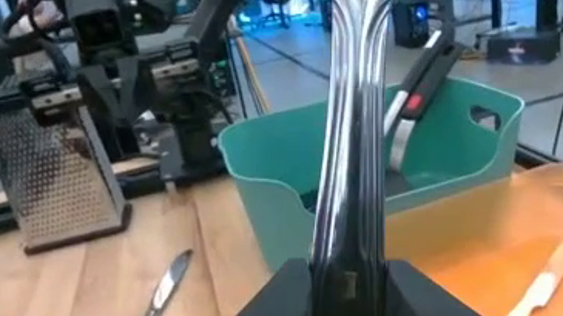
In the comparison between the silver knife located at 350,147 and the spot at 45,111, the closer to the camera is the silver knife located at 350,147.
The spot at 84,236 is at a depth of 617mm.
In terms of distance to the camera, between the spot at 559,111 and the spot at 463,245 the larger belongs to the spot at 559,111.
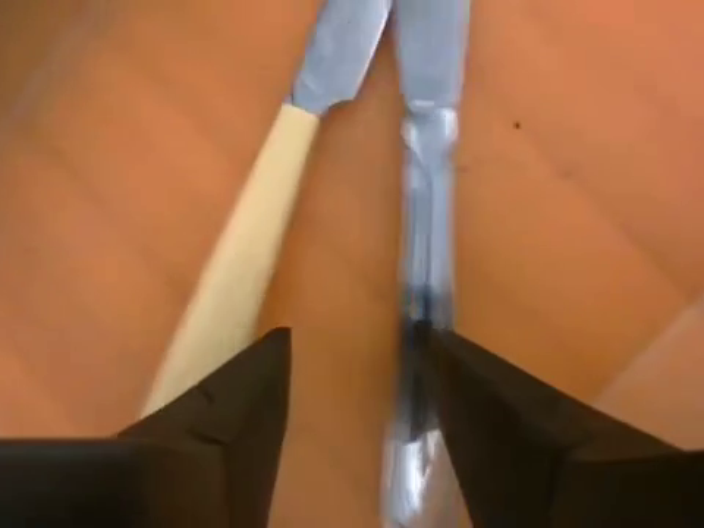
The pale-yellow knife located at 238,264 is at a depth of 115mm.
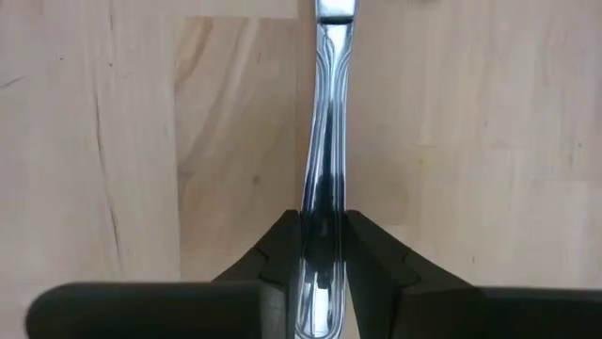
The silver knife located at 325,141 is at a depth of 105mm.
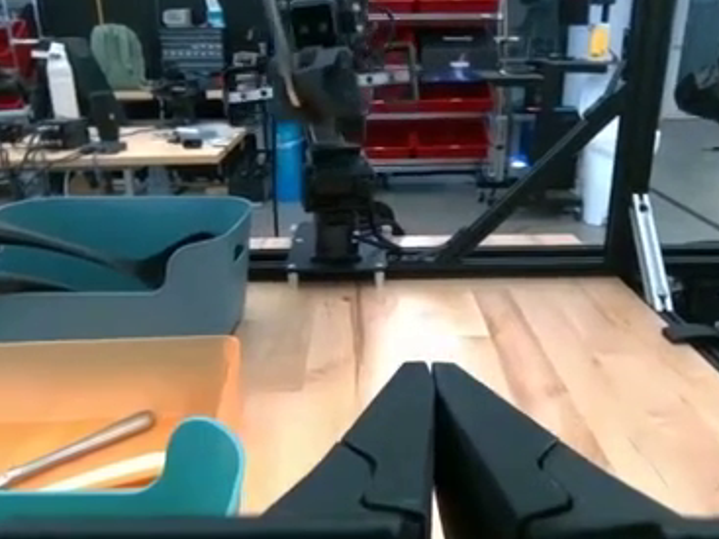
The table located at 565,379 is at a depth of 570mm.
